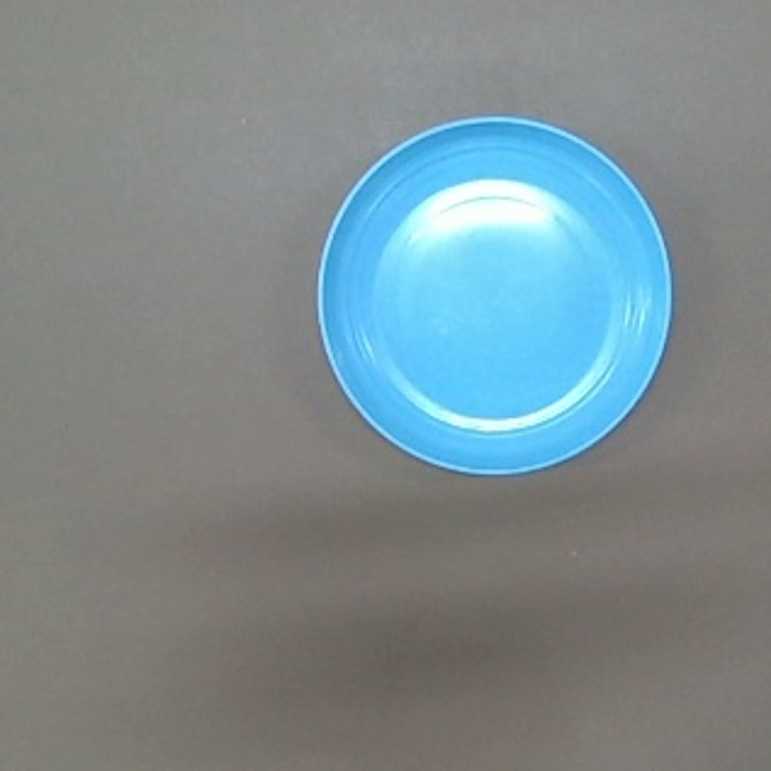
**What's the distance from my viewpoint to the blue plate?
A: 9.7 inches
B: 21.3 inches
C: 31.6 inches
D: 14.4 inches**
B

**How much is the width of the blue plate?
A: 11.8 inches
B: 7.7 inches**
B

